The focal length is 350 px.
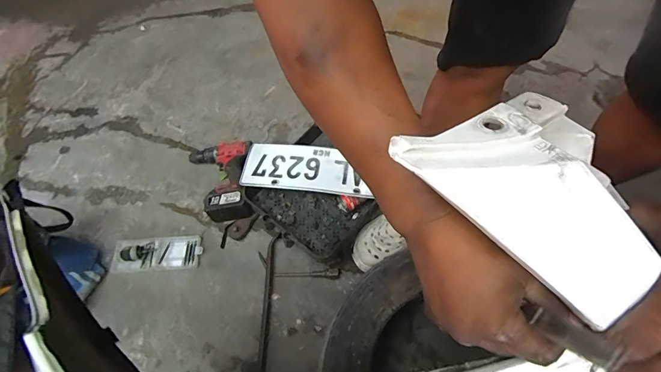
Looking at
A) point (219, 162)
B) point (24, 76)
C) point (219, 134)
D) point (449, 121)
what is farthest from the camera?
point (24, 76)

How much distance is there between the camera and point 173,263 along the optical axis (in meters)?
0.910

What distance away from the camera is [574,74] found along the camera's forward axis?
45.78 inches

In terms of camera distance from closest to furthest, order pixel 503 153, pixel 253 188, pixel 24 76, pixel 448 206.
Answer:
pixel 503 153, pixel 448 206, pixel 253 188, pixel 24 76

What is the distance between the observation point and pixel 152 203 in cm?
100.2

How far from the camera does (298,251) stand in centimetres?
90.2

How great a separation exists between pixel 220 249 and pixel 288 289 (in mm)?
211

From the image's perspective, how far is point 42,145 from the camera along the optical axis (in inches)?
42.99

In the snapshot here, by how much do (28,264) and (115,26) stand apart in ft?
4.388

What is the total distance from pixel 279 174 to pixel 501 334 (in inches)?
27.77

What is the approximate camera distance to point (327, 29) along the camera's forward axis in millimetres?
263

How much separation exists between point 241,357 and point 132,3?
1.472 m

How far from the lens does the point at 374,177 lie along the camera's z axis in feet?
0.964

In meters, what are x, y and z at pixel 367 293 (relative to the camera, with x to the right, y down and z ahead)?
(0.071, 0.207, 0.686)

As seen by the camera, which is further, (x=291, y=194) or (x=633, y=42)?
(x=633, y=42)

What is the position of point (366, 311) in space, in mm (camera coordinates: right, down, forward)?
(69, 238, 674)

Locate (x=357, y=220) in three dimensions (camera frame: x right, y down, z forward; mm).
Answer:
(69, 87, 895)

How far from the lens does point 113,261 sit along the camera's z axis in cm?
90.2

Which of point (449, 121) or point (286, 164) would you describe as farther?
point (286, 164)

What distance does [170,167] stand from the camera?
3.453 feet

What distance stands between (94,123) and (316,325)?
37.37 inches

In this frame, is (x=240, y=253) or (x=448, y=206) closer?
(x=448, y=206)

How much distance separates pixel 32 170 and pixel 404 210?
3.979 feet
